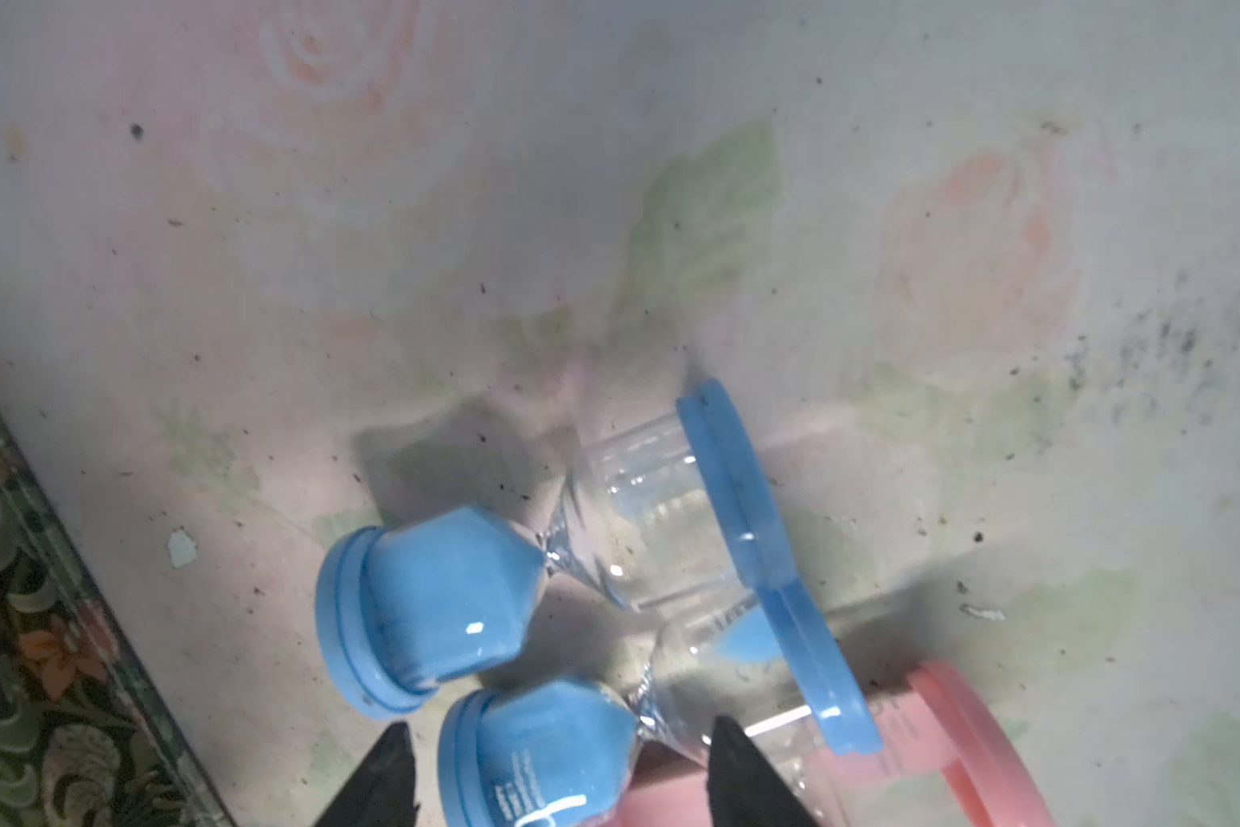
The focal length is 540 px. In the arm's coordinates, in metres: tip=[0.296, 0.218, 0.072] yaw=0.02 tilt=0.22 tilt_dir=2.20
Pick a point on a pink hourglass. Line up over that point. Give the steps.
Pink hourglass: at (937, 768)
Where the gripper would land: (574, 558)
Error right in the picture: about 0.098 m
Error up in the picture: about -0.045 m
Picture right, in the arm's axes = (cos(yaw), sin(yaw)) = (cos(0.02), sin(0.02)) = (1.000, 0.020)
Picture up, in the arm's axes = (-sin(yaw), cos(yaw)) = (-0.020, 1.000)
Move = error right * picture right + error up * picture up = 0.098 * (1.000, 0.020) + (-0.045) * (-0.020, 1.000) = (0.099, -0.043) m
New position = tip + move = (0.296, 0.218) + (0.099, -0.043) = (0.395, 0.175) m
Distance to move = sqrt(0.099^2 + (-0.043)^2) = 0.108 m
Lined up before the move (within 0.02 m)? 0.108 >= 0.02, so no
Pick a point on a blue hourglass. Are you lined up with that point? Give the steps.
Blue hourglass: at (543, 777)
Where the gripper would land: (574, 558)
Error right in the picture: about -0.004 m
Error up in the picture: about -0.041 m
Picture right, in the arm's axes = (cos(yaw), sin(yaw)) = (cos(0.02), sin(0.02)) = (1.000, 0.020)
Picture up, in the arm's axes = (-sin(yaw), cos(yaw)) = (-0.020, 1.000)
Move = error right * picture right + error up * picture up = -0.004 * (1.000, 0.020) + (-0.041) * (-0.020, 1.000) = (-0.003, -0.041) m
New position = tip + move = (0.296, 0.218) + (-0.003, -0.041) = (0.293, 0.177) m
Distance to move = sqrt((-0.003)^2 + (-0.041)^2) = 0.041 m
Lined up (within 0.02 m)? 0.041 >= 0.02, so no
